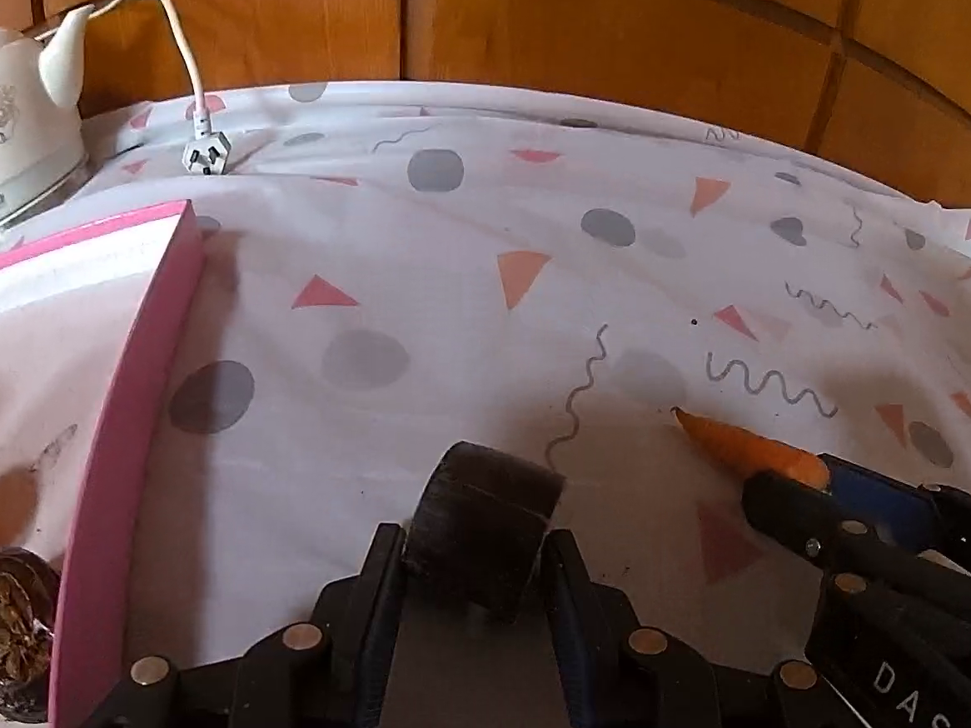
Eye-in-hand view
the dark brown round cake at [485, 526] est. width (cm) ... 2.7
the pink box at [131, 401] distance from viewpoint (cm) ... 12.1
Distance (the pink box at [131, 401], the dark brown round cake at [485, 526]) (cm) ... 10.3
